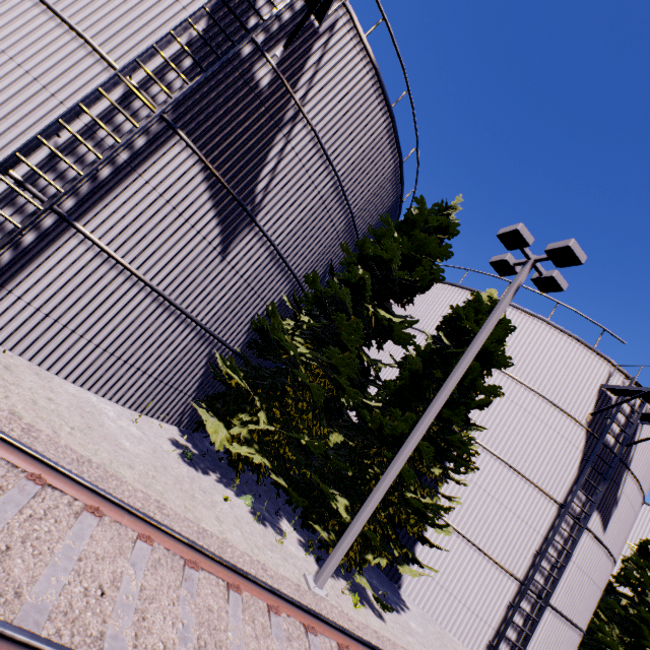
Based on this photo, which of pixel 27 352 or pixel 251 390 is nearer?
pixel 27 352

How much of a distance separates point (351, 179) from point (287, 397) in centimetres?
734

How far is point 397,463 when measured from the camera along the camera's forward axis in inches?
300

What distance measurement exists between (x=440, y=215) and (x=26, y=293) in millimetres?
12728

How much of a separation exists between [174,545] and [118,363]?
4919mm

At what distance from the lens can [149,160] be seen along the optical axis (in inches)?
291

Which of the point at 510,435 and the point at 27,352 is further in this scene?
the point at 510,435

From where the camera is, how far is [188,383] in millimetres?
9414

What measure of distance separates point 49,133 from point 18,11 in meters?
2.68

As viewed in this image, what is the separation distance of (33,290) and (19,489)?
4.72m

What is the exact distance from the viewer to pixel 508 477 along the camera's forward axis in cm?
1230

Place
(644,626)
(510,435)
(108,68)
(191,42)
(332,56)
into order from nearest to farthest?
(108,68)
(191,42)
(332,56)
(510,435)
(644,626)

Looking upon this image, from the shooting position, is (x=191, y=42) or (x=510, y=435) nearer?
(x=191, y=42)

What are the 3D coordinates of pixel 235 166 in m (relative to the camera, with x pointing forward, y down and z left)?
(8.34, -4.08, 2.31)

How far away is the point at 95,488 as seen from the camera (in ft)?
14.0

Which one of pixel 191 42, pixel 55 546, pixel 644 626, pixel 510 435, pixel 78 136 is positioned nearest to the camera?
pixel 55 546

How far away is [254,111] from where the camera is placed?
830 centimetres

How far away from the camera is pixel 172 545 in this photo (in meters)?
4.57

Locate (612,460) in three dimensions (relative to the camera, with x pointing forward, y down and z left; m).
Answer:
(12.64, 5.27, -11.20)

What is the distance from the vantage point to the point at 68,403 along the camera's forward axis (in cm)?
652

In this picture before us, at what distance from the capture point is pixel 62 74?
6684 mm

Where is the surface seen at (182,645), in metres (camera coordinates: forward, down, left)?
(3.47, 3.42, 1.52)

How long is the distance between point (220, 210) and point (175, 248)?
1508 mm
